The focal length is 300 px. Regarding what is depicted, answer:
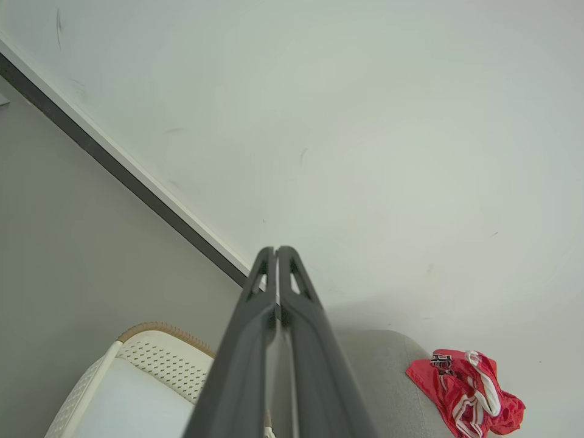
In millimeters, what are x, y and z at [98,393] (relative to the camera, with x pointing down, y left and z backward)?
(237, 262, -366)

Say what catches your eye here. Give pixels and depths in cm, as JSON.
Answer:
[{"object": "basket", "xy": [154, 359], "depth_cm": 45.0}]

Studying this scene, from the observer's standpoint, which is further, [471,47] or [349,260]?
[349,260]

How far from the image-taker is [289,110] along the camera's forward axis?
57.2cm

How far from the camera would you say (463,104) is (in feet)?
1.801

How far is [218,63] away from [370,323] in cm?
77.1

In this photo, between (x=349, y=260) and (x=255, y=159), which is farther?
(x=349, y=260)

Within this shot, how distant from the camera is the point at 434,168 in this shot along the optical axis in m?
0.613

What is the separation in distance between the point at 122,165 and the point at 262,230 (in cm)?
35.3

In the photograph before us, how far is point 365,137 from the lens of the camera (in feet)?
1.940

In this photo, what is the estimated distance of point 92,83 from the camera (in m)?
0.563

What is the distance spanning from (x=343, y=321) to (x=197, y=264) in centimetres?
45.8

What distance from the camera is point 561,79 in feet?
1.698

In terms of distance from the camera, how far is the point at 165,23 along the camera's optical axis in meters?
0.506

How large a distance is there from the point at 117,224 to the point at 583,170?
37.18 inches

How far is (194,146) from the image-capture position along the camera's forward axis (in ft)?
2.041

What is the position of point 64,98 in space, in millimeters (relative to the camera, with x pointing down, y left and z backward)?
(-250, 469, -577)

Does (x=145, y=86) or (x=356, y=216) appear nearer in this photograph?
(x=145, y=86)
